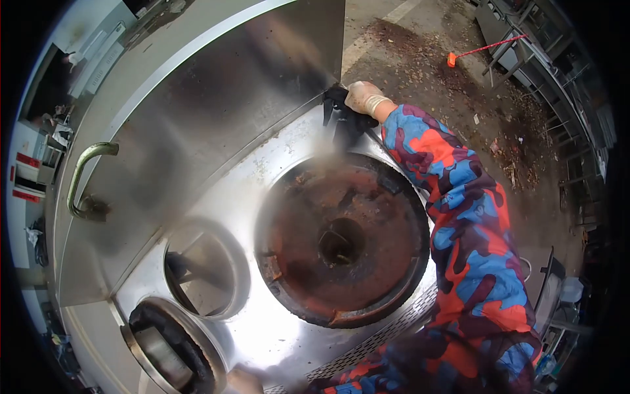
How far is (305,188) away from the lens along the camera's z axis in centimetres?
41.5

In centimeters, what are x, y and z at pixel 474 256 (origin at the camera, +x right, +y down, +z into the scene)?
(17.1, 6.5, 15.7)

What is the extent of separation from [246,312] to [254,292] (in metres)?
0.07

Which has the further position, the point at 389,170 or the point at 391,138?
the point at 389,170

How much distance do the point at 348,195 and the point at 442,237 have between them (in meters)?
0.30

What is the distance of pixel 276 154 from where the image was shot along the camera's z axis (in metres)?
0.53

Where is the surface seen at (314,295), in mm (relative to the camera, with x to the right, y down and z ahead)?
(1, 231, 424)

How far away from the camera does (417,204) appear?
1.320 feet

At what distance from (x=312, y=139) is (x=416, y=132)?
305 millimetres

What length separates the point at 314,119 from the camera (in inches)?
21.19

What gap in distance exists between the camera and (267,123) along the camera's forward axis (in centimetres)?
47.0

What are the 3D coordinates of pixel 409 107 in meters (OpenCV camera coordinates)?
(0.166, -0.156, 0.299)

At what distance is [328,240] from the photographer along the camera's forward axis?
1052mm

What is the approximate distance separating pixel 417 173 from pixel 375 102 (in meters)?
0.16

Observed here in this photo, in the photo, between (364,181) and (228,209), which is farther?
(228,209)

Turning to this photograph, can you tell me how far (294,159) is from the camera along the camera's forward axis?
1.725ft

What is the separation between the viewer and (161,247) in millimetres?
497

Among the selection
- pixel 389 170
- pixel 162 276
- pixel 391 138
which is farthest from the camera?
pixel 162 276

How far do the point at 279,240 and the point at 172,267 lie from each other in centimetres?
42.1

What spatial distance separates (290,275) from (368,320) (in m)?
0.21

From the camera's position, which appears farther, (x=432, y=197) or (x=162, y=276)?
(x=162, y=276)

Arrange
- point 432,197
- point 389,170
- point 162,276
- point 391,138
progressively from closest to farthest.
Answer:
point 432,197, point 391,138, point 389,170, point 162,276

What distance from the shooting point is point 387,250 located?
1.535ft
